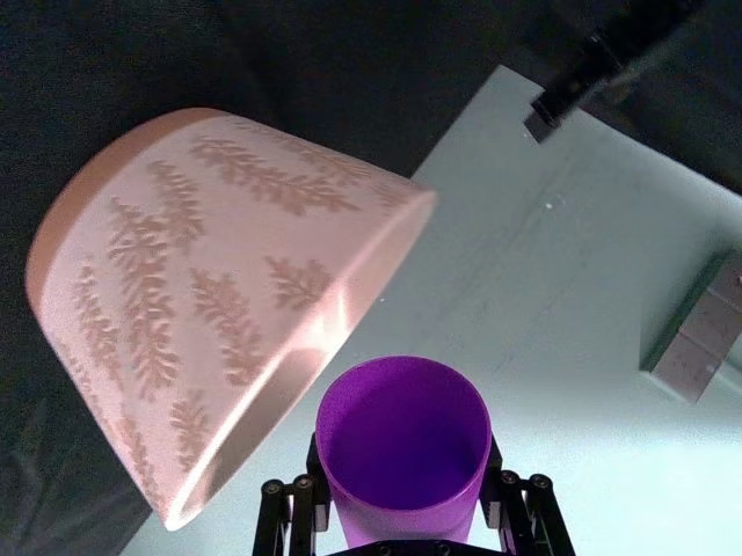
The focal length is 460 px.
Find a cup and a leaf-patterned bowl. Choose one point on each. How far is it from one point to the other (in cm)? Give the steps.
Cup: pixel (404, 446), depth ≈ 16.5 cm
Leaf-patterned bowl: pixel (220, 290), depth ≈ 10.3 cm
Difference in the image plane ≈ 7.4 cm
Depth difference = 16.5 − 10.3 = 6.2 cm
Distance = √(difference in the image plane² + depth difference²) = √(7.4² + 6.2²) = 9.7 cm
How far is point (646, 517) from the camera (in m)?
0.751
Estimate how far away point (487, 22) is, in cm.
37.4
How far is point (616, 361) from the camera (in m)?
0.791
